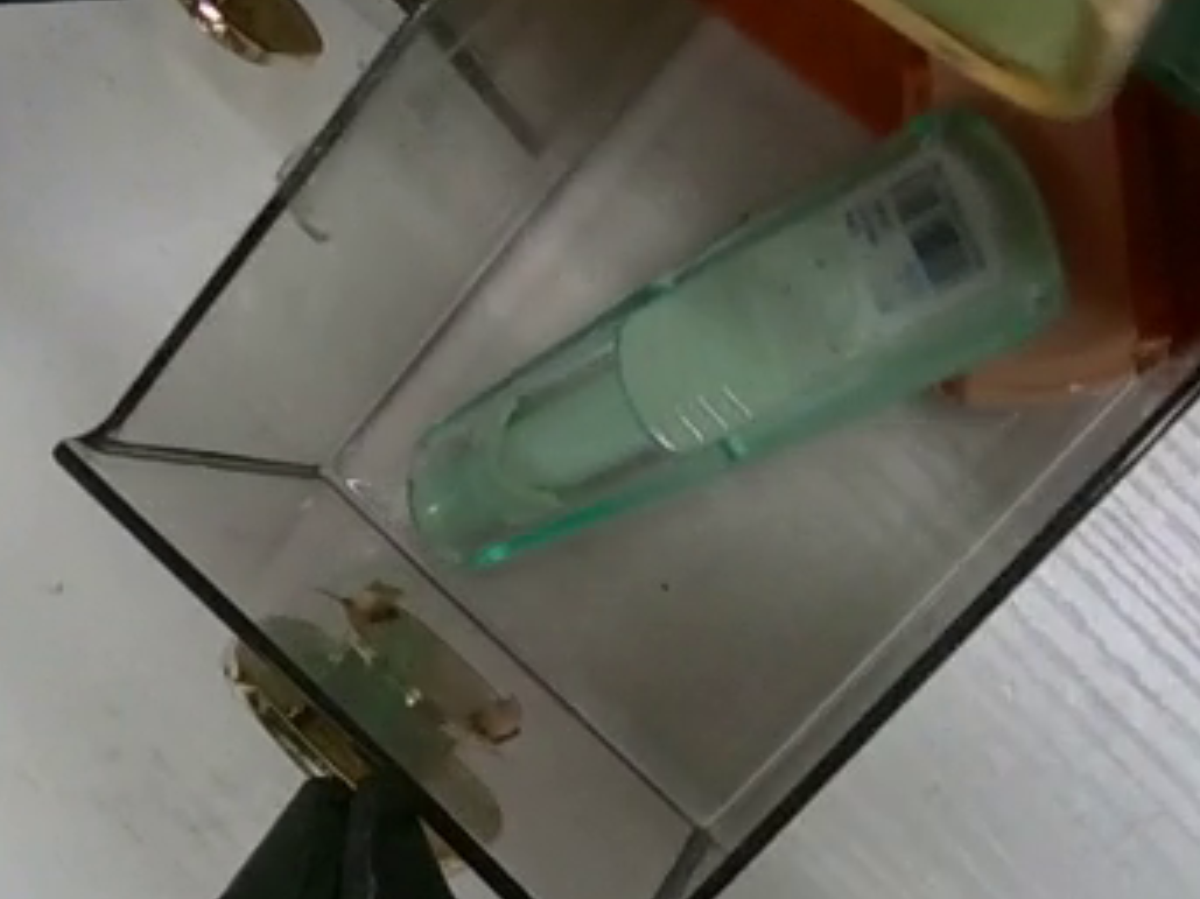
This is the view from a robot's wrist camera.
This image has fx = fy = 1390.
* **sensor-to-green tube distance (cm):** 15.4
* **the green tube measured width (cm):** 2.4
* **the green tube end-to-end length (cm):** 8.7
